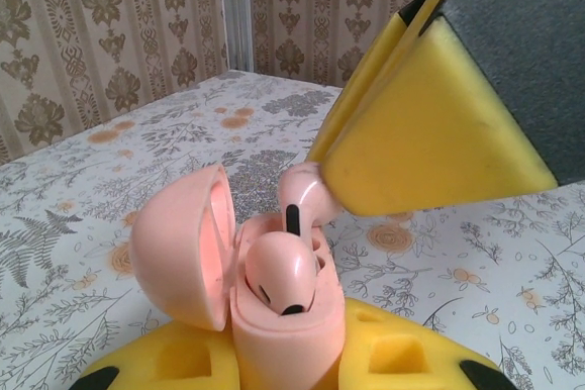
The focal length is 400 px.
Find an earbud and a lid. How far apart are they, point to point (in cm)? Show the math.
Earbud: at (281, 263), depth ≈ 6.8 cm
Lid: at (184, 229), depth ≈ 6.7 cm
Difference in the image plane ≈ 1.8 cm
Depth difference = 6.8 - 6.7 = 0.1 cm
Distance = sqrt(difference in the image plane^2 + depth difference^2) = sqrt(1.8^2 + 0.1^2) = 1.8 cm
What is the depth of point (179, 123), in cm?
57.3
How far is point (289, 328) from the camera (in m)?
0.065
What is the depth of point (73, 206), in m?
0.400
